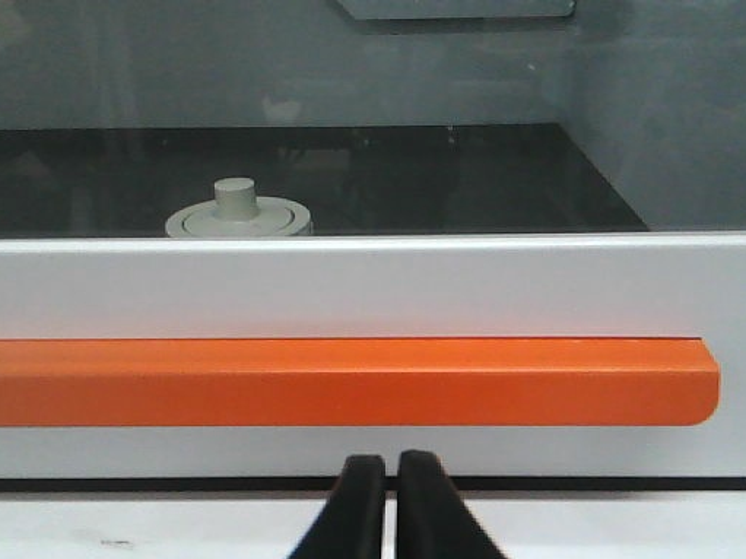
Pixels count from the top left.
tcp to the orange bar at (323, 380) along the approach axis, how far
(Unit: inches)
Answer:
approx. 4 inches
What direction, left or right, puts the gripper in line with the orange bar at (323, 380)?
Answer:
left
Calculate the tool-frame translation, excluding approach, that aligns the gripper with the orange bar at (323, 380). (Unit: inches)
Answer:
1 inch left / 1 inch down
